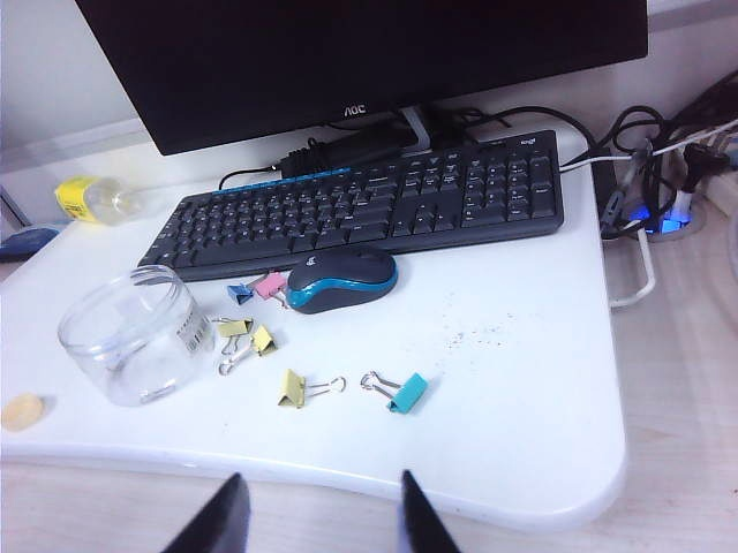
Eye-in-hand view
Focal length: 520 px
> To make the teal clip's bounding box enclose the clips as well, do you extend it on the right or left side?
Left
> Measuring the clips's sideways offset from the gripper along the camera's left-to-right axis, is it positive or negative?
Negative
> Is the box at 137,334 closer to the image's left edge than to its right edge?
Yes
